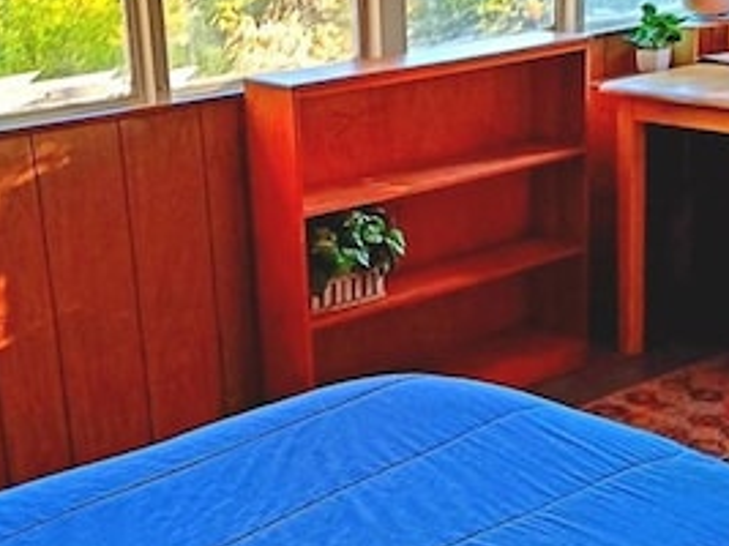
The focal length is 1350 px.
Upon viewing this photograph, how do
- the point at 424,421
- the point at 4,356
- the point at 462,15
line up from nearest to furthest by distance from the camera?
the point at 424,421, the point at 4,356, the point at 462,15

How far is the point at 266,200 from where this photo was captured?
10.8 feet

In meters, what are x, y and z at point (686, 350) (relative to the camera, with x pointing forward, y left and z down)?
(4.05, -0.96, 0.23)

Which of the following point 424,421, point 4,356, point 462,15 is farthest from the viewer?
point 462,15

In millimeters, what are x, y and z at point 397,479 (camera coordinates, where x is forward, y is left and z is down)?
(1876, -45, 287)

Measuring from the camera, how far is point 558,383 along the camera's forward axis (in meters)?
3.82

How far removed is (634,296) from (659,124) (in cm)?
51

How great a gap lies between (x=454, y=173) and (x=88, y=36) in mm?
1034

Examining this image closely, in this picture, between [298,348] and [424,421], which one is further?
[298,348]

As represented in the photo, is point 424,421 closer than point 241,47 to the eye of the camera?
Yes

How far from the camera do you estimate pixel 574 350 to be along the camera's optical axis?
13.0ft

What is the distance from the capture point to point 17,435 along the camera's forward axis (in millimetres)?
3049

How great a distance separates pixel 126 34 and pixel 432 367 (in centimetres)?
130

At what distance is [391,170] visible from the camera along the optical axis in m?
3.61

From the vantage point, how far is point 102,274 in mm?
3110

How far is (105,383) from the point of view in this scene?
317cm

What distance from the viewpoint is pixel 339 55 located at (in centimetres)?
358

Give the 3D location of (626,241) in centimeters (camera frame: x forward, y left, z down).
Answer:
(399, -77, -9)

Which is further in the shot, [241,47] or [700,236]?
[700,236]

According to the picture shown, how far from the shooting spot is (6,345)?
2.99 m

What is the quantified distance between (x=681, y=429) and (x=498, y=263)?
69 cm

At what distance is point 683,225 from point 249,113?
1546mm

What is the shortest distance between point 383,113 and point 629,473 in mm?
1874
